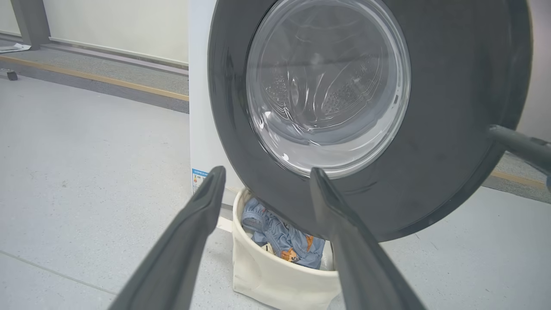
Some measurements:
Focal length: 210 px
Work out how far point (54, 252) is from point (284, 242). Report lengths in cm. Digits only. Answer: 61.5
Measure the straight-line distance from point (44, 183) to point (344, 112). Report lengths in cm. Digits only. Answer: 102.7
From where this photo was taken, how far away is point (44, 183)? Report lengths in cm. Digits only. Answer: 70.3
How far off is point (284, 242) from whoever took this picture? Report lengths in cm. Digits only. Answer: 47.6
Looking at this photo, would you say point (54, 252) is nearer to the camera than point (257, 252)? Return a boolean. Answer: false
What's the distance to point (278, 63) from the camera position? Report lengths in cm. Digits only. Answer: 46.8
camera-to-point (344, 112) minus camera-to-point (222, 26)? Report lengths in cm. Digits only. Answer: 10.3
